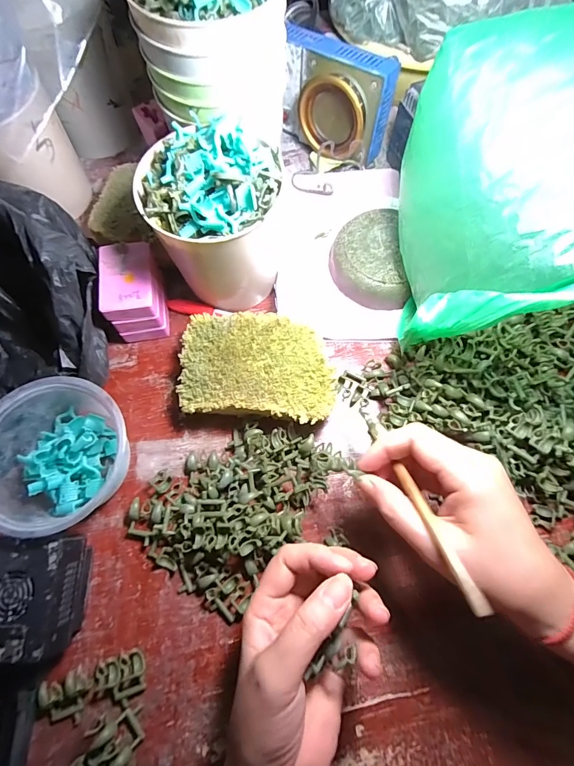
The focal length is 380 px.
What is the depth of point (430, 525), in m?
0.238
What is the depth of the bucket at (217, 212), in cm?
32.6
